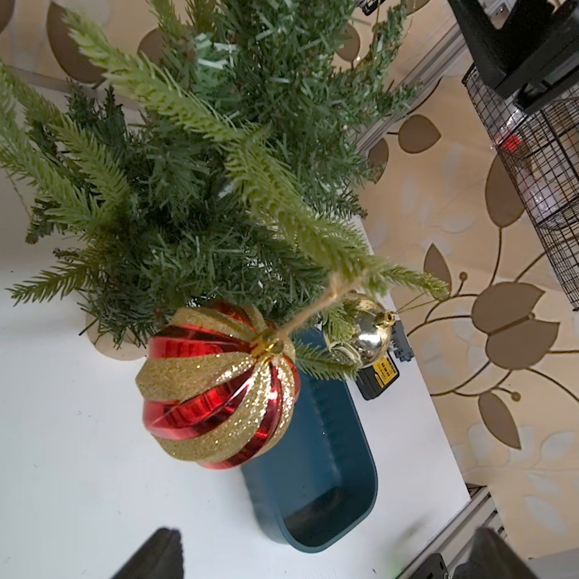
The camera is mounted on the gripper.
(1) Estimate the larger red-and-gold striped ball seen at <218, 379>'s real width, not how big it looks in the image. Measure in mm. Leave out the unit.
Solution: 67
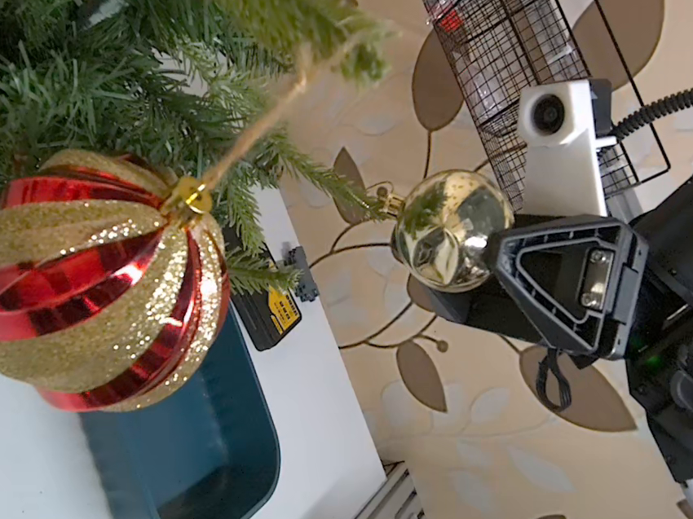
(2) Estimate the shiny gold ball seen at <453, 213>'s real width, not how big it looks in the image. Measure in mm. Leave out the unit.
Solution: 46
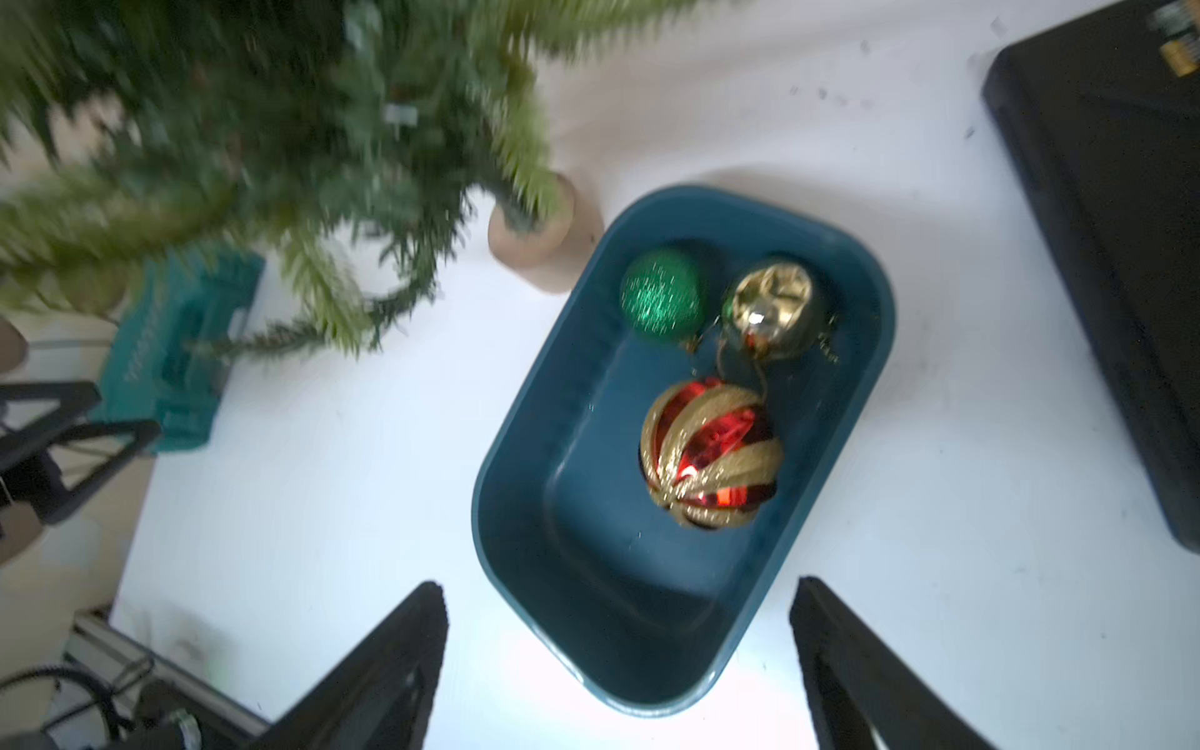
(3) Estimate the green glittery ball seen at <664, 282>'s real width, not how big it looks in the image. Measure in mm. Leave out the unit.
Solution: 50
